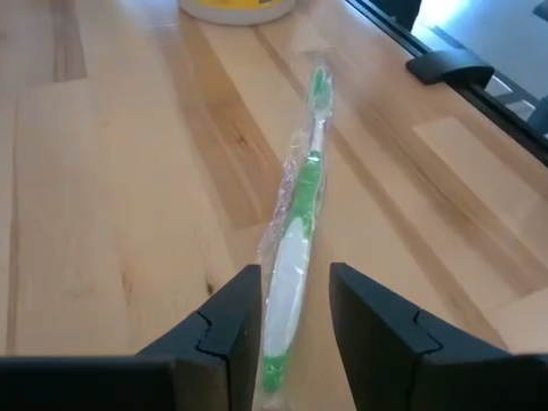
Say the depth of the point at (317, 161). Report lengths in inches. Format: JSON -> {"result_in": 7.8}
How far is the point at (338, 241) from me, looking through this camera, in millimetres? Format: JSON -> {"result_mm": 172}
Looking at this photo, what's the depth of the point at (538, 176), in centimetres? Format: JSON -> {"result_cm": 20.8}
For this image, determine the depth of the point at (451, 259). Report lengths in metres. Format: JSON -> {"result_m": 0.170}
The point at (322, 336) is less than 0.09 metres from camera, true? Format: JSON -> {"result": false}
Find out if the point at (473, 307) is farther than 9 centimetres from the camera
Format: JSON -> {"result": true}
